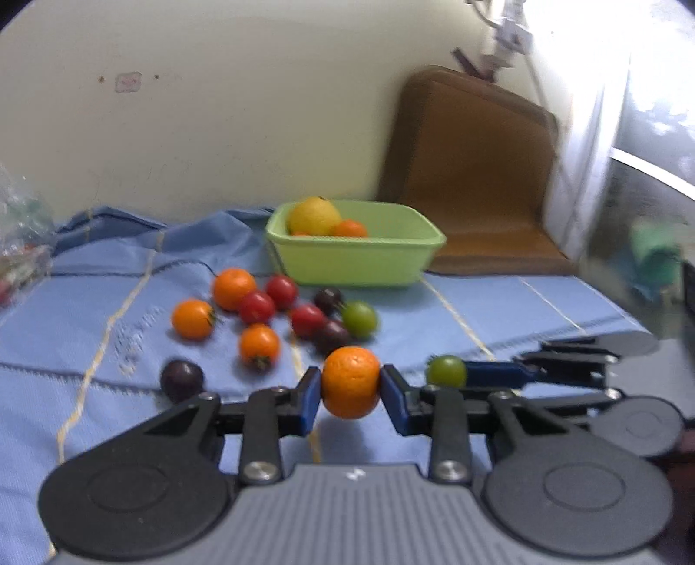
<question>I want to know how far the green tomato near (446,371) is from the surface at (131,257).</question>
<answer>346 millimetres</answer>
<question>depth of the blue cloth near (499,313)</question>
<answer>316 millimetres</answer>
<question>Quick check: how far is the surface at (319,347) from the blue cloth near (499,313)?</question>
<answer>199 millimetres</answer>
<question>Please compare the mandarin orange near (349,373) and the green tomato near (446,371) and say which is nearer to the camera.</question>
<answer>The mandarin orange</answer>
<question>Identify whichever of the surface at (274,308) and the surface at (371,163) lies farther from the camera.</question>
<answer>The surface at (371,163)</answer>
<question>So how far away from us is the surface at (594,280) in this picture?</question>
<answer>551 millimetres</answer>
